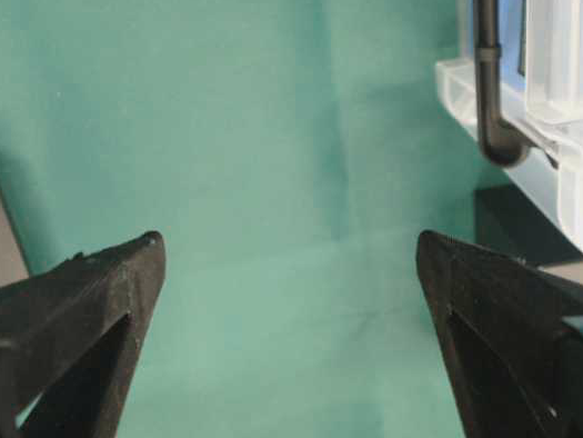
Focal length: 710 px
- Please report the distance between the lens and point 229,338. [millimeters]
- 438 millimeters
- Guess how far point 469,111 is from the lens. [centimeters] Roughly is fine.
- 36 centimeters
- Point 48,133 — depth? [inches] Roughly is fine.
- 14 inches
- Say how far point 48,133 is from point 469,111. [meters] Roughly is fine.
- 0.22 meters
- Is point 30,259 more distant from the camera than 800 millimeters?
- No
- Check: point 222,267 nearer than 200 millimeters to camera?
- No
